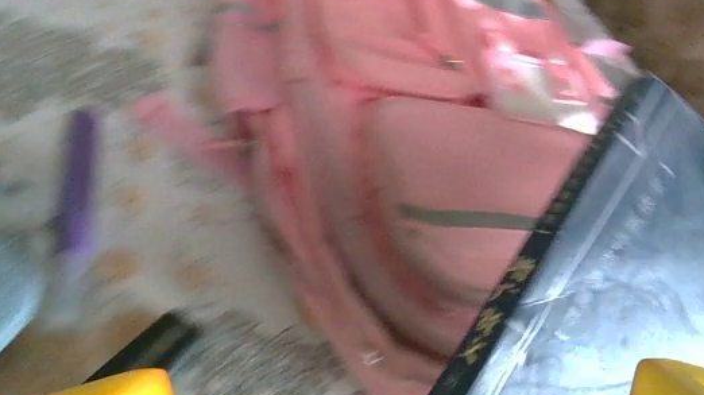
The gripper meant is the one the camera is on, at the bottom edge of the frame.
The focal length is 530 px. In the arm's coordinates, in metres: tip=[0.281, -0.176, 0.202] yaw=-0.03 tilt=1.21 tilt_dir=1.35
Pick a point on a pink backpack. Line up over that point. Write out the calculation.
Pink backpack: at (401, 144)
Where the gripper would land: below the image
Offset right in the image: about 0.054 m
Offset up in the image: about 0.189 m
Image right, in the arm's axes = (cos(yaw), sin(yaw)) = (cos(-0.03), sin(-0.03)) = (1.000, -0.030)
Image up, in the arm's axes = (-sin(yaw), cos(yaw)) = (0.030, 1.000)
Move = offset right * image right + offset up * image up = 0.054 * (1.000, -0.030) + 0.189 * (0.030, 1.000) = (0.060, 0.187) m
Target = tip + move = (0.281, -0.176) + (0.060, 0.187) = (0.341, 0.011) m
Length of the move = sqrt(0.060^2 + 0.187^2) = 0.196 m
Lined up to begin with (within 0.02 m)? 0.196 >= 0.02, so no
